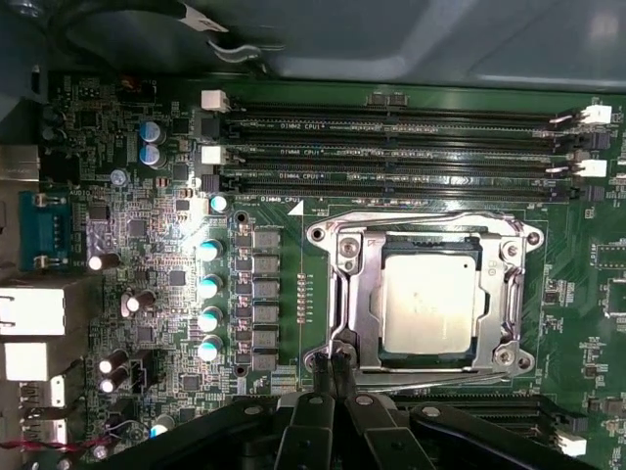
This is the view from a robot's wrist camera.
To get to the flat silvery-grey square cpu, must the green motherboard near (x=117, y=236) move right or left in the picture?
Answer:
Right.
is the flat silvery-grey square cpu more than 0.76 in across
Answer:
Yes.
